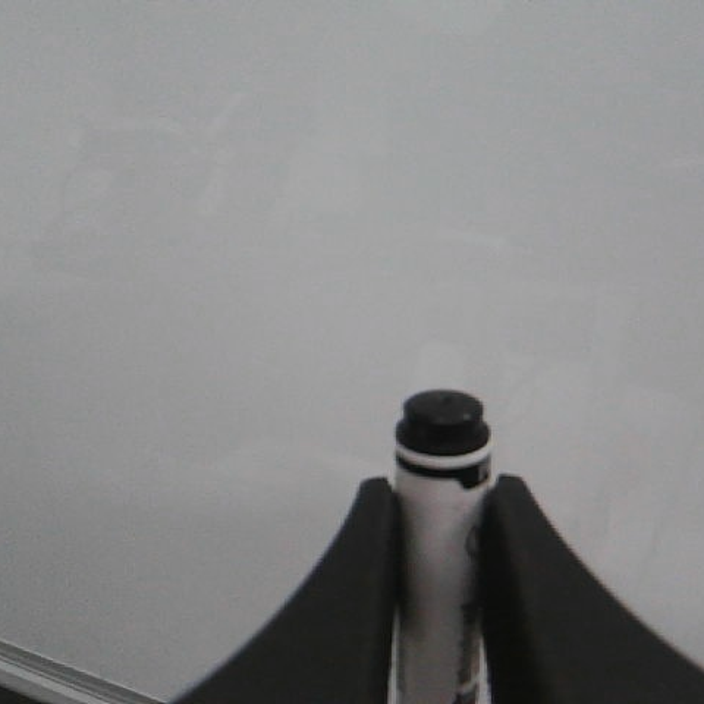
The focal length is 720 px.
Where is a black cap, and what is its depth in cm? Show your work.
Pixel: (442, 424)
Endpoints: (399, 423), (484, 423)
Size in pixels = 484 - 399 = 85 px
Real size ≈ 1.3 cm
Depth = focal length * real size / size in pixels = 720 * 1.3 / 85 = 11.0 cm
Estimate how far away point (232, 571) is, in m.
0.276
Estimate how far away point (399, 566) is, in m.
0.100
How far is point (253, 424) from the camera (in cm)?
27.2
